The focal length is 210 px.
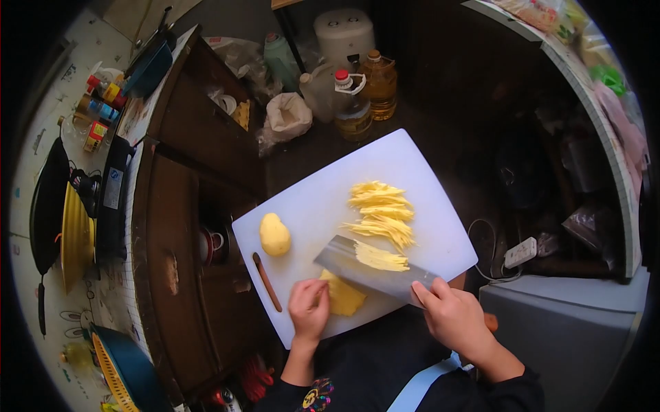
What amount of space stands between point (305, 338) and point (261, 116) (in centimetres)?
104.1

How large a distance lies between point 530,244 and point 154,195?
1070 mm

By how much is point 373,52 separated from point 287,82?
1.502 feet

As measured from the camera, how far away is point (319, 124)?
89.6 centimetres

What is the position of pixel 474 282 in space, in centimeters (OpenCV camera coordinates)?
(54.9, 25.1, 66.3)

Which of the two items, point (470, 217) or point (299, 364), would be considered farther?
point (470, 217)

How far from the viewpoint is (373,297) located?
0.37m

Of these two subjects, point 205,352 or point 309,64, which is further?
point 309,64

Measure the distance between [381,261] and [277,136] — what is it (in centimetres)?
73.0

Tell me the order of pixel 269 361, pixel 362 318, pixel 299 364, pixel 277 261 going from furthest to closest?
pixel 269 361 > pixel 277 261 > pixel 362 318 > pixel 299 364

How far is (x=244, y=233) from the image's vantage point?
45.2 centimetres

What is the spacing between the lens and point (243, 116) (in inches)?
34.81

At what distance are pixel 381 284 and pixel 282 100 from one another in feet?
2.83

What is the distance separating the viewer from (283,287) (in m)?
0.40

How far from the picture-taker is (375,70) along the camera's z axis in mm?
608

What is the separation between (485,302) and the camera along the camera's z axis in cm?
57.9

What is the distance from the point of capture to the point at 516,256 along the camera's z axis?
551 mm

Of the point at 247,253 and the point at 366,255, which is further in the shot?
the point at 247,253

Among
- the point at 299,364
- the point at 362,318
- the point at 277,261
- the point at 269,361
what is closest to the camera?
the point at 299,364

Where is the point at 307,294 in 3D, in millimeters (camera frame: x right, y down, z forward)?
(-41, 125, 327)

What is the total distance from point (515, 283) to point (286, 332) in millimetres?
733

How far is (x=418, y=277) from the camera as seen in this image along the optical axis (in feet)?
1.06

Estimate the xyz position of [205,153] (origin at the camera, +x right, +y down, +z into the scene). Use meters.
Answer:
(-0.371, -0.188, 0.518)
